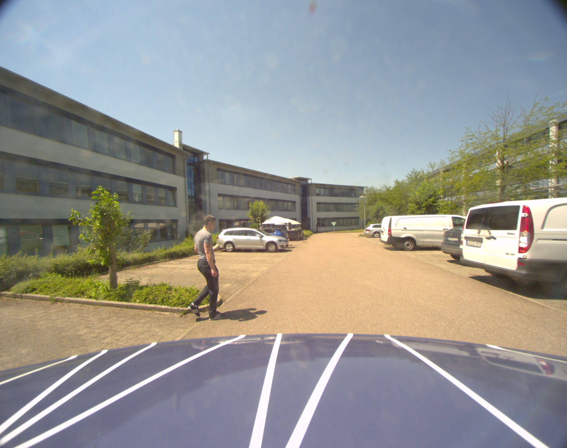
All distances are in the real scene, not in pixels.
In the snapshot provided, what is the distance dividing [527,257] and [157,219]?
70.2 feet

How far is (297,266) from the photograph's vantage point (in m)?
8.34

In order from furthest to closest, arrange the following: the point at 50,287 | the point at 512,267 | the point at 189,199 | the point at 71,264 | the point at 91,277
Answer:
the point at 189,199 → the point at 91,277 → the point at 71,264 → the point at 50,287 → the point at 512,267

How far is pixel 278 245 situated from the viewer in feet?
39.8

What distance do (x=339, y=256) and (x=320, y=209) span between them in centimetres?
3392

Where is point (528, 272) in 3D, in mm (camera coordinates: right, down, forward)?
(4355, 856, 3769)

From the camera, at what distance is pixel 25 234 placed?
10631 mm

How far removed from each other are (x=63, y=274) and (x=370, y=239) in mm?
21925

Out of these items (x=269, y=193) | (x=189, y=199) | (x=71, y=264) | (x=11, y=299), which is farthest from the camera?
(x=269, y=193)

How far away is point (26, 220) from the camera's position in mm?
10519

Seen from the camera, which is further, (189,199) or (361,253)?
(189,199)

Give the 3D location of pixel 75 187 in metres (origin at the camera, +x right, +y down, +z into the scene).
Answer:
(-12.93, -2.29, 12.86)

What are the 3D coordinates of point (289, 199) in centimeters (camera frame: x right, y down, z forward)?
(105, -434, 3762)

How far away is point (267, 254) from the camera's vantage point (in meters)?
12.4

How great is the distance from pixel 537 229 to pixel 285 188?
3394 cm

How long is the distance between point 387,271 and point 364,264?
1.26 metres

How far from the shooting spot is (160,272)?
305 inches

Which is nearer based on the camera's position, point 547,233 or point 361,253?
point 547,233

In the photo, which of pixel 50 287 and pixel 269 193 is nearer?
pixel 50 287

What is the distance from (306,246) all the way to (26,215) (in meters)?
16.1

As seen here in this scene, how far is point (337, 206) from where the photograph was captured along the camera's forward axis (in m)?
46.7

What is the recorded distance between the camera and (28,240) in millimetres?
10720

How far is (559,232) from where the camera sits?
12.3ft
